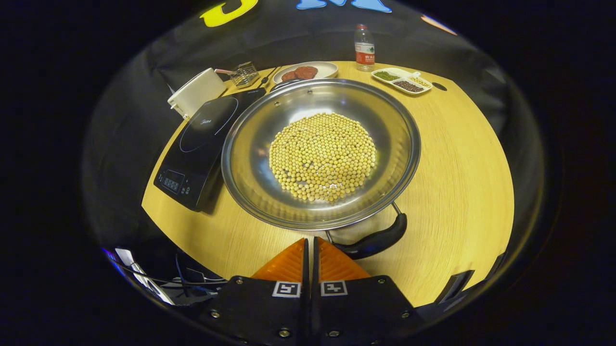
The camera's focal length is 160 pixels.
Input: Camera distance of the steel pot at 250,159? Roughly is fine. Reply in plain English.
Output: Close to 221 mm.
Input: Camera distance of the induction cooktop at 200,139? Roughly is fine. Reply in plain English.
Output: Close to 266 mm.
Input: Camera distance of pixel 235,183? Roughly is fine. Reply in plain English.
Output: Close to 174 mm.
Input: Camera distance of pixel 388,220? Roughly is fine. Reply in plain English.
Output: Close to 185 mm.
